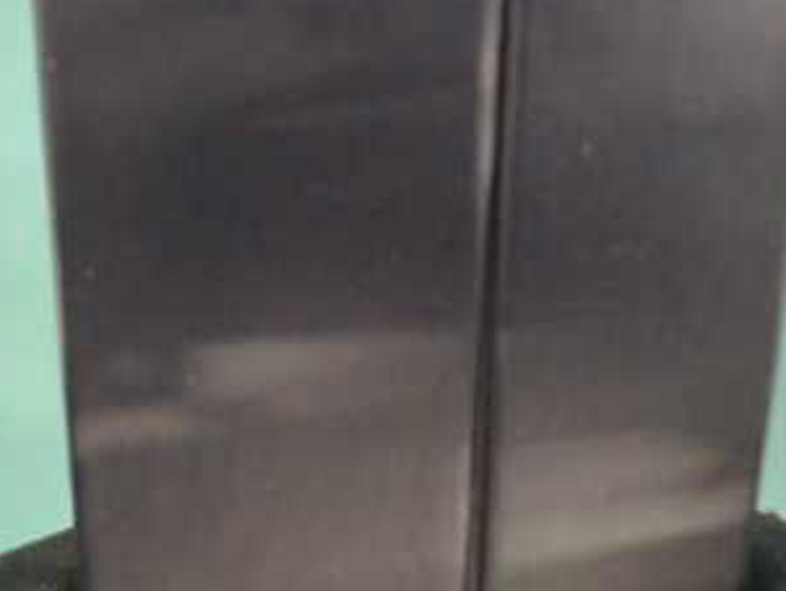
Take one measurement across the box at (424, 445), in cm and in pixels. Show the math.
Physical size: about 4.8 cm
Edges: (74, 445), (761, 445)
Apparent size = 761 - 74 = 687 px
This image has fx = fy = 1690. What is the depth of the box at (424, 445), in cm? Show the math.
Distance = focal length * physical size / apparent size = 1690 * 4.8 / 687 = 11.8 cm
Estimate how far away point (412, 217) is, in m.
0.109
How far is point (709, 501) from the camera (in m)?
0.121
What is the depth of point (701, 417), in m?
0.118
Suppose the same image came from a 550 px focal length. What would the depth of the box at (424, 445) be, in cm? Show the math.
Distance = focal length * physical size / apparent size = 550 * 4.8 / 687 = 3.8 cm
